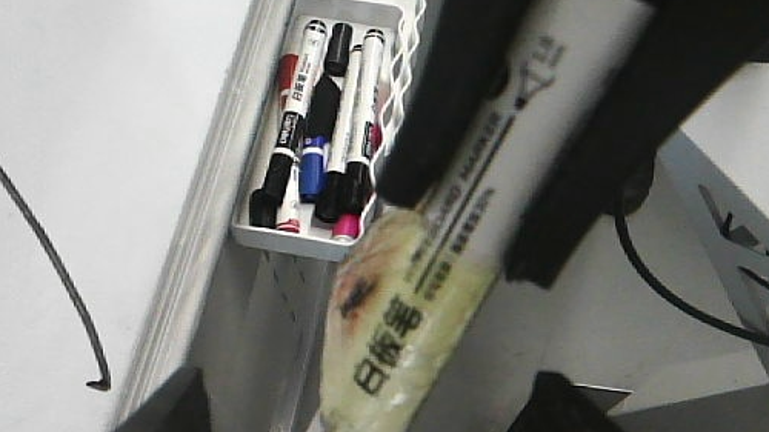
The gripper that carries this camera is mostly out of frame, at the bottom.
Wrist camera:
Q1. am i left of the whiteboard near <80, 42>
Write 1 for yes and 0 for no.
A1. 0

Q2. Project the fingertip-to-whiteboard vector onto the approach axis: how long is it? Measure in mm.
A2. Around 191 mm to go.

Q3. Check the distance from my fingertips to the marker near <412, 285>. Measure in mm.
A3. It's 22 mm.

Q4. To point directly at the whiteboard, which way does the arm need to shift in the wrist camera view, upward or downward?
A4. Shift up.

